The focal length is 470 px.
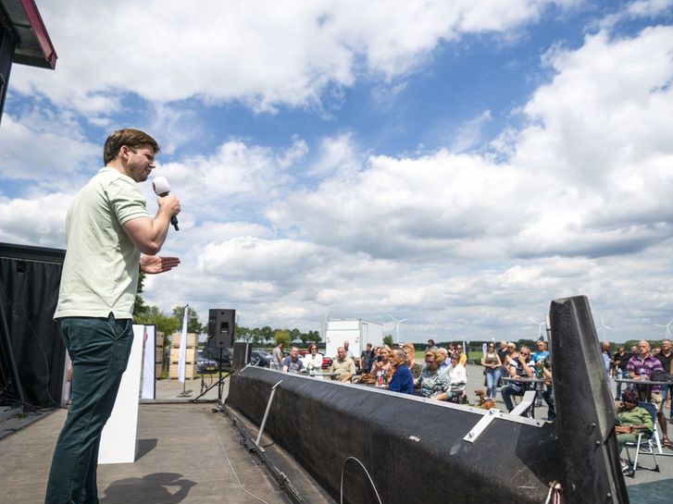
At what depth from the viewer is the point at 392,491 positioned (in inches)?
84.4

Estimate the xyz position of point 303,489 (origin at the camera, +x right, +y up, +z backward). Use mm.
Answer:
(-219, -1549, -3085)

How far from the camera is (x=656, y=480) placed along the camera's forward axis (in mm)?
5275

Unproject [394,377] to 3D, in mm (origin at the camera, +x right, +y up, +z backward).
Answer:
(804, -1745, -6575)

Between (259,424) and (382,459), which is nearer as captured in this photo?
(382,459)

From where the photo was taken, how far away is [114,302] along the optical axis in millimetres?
2230

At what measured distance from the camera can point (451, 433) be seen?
1876 mm

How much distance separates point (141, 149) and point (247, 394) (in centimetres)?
468

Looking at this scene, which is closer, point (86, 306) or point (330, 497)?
point (86, 306)

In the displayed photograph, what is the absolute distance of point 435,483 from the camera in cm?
182

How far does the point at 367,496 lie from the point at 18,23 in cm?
959

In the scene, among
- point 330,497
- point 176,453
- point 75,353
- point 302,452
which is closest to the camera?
point 75,353

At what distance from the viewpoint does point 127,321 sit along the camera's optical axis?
2317 millimetres

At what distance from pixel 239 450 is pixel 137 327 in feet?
5.63

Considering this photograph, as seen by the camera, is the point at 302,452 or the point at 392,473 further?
the point at 302,452

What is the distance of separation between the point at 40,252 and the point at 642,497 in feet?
34.0

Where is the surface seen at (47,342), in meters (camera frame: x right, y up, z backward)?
(-5.76, -1.81, -9.37)

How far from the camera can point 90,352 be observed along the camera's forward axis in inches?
84.4

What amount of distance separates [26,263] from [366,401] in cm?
909

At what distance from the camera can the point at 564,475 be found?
1340mm

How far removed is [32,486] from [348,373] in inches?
339

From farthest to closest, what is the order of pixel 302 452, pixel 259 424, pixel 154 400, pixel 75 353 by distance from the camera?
pixel 154 400, pixel 259 424, pixel 302 452, pixel 75 353

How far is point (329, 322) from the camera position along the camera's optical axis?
2569 cm
